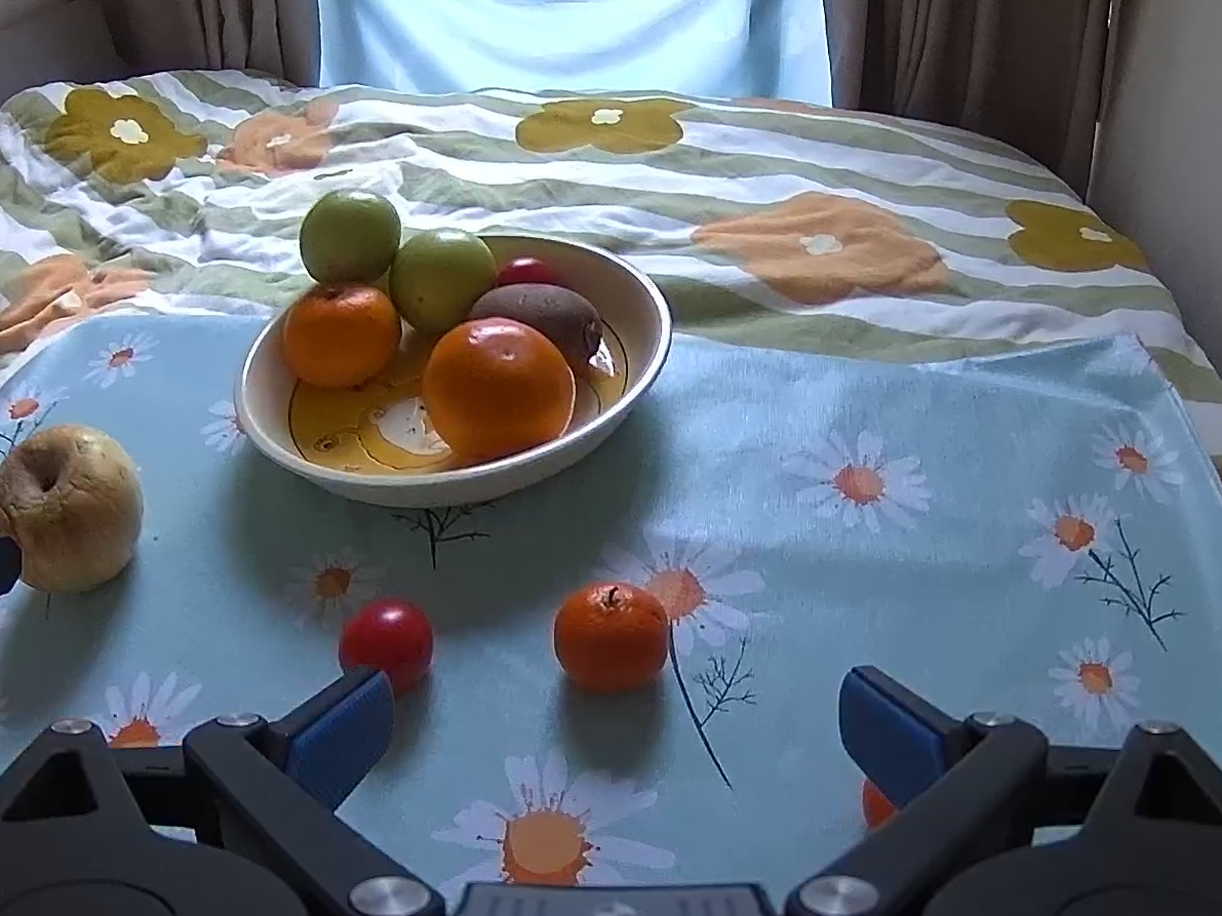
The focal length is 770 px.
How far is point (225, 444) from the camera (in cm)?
34.6
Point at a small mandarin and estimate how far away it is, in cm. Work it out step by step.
Position in the image: (609, 634)
Endpoints: (553, 638), (669, 638)
Size in the image = 669 - 553 = 116 px
True size ≈ 3.7 cm
Depth = focal length · true size / size in the image = 770 · 3.7 / 116 = 24.6 cm
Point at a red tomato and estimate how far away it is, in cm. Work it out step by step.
Position in the image: (387, 639)
Endpoints: (347, 620), (430, 663)
Size in the image = √((430 - 347)² + (663 - 620)²) = 93 px
True size ≈ 3.1 cm
Depth = focal length · true size / size in the image = 770 · 3.1 / 93 = 25.7 cm
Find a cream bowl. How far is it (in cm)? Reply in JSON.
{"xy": [631, 398], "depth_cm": 29.8}
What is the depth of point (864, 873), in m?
0.06
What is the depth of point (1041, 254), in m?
0.82
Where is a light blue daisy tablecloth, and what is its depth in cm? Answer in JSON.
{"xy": [909, 531], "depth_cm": 29.3}
